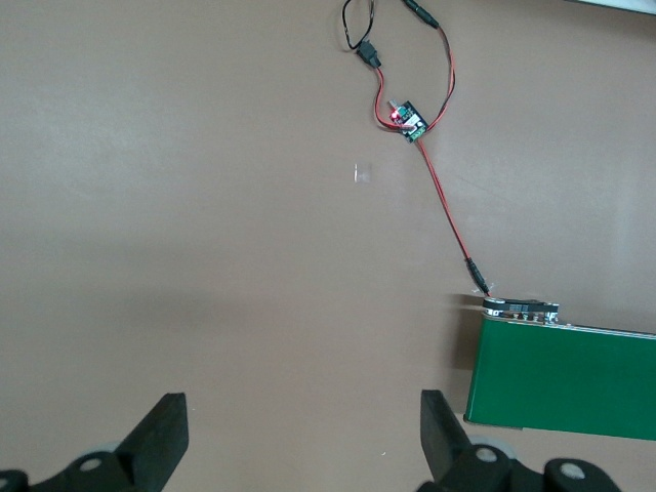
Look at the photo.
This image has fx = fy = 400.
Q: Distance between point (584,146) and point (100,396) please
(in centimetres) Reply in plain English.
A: I get 81.5 centimetres.
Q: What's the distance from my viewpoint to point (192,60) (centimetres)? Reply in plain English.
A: It's roughly 54.6 centimetres from the lens.
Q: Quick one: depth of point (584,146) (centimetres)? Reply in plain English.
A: About 58.3 centimetres.
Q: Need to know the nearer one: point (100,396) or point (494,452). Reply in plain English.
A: That would be point (494,452).
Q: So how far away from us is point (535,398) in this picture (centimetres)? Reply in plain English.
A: About 55.0 centimetres from the camera.
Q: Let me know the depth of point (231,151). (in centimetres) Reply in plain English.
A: Roughly 56.2 centimetres from the viewpoint.
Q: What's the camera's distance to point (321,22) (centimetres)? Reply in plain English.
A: About 54.7 centimetres from the camera.
